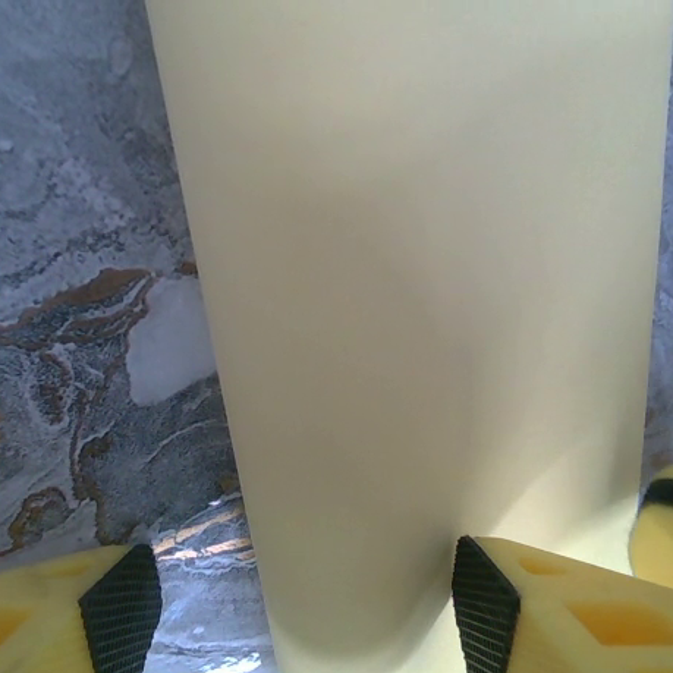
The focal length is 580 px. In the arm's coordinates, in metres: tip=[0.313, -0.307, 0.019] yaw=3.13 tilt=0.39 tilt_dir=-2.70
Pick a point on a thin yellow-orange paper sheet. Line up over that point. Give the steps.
Thin yellow-orange paper sheet: at (418, 293)
Where the gripper would land: (288, 547)
Error right in the image ≈ 0.021 m
Error up in the image ≈ 0.042 m
Image right, in the arm's axes = (cos(yaw), sin(yaw)) = (cos(3.13), sin(3.13)) = (-1.000, 0.012)
Image up, in the arm's axes = (-sin(yaw), cos(yaw)) = (-0.012, -1.000)
Move = error right × image right + error up × image up = 0.021 × (-1.000, 0.012) + 0.042 × (-0.012, -1.000) = (-0.022, -0.042) m
Goal = tip + move = (0.313, -0.307) + (-0.022, -0.042) = (0.291, -0.349) m
Length of the move = √((-0.022)² + (-0.042)²) = 0.047 m
Lined up before moving (within 0.02 m)? 0.047 ≥ 0.02, so no
